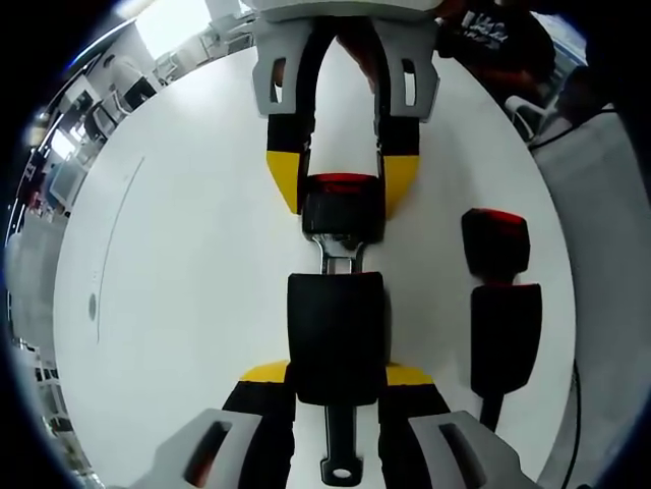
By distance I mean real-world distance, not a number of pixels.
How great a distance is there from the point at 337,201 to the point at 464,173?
12.3 cm

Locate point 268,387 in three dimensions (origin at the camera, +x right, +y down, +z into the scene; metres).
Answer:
(-0.026, 0.052, 0.073)

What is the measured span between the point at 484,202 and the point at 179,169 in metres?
0.32

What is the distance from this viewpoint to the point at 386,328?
0.418 ft

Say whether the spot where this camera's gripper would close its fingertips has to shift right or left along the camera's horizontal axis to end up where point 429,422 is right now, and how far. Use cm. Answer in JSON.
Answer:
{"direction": "right", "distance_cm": 2.6}

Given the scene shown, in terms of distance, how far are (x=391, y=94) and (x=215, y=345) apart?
19.5cm

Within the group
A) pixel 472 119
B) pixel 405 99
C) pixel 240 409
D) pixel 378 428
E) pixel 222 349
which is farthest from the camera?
pixel 472 119

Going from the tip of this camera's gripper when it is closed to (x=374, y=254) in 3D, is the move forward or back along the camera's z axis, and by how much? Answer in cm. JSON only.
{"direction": "forward", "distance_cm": 2.6}

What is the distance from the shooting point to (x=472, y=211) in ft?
0.42

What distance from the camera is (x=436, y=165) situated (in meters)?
0.16

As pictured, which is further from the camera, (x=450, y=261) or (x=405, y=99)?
(x=450, y=261)

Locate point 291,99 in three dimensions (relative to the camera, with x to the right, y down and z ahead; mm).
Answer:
(-22, -84, 89)

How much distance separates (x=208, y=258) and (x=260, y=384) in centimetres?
11.7

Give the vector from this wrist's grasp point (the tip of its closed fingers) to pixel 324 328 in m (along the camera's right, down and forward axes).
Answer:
(-0.008, -0.024, -0.014)

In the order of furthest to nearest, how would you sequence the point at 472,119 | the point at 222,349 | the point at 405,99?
the point at 472,119 > the point at 222,349 > the point at 405,99

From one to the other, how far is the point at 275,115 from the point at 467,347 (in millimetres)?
187

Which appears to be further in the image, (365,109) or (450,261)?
(365,109)

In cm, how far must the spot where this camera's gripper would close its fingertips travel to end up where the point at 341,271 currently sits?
5.5

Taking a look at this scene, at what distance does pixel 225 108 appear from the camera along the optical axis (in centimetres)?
21.6

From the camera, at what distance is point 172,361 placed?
130 millimetres

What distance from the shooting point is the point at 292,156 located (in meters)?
0.11

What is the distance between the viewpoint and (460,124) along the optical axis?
0.17 metres

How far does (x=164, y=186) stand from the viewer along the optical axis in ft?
0.61

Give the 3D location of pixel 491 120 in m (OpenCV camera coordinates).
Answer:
(0.203, -0.177, 0.176)

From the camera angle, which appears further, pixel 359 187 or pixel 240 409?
pixel 359 187

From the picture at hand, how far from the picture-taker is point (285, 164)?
11.4cm

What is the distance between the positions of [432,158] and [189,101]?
423 mm
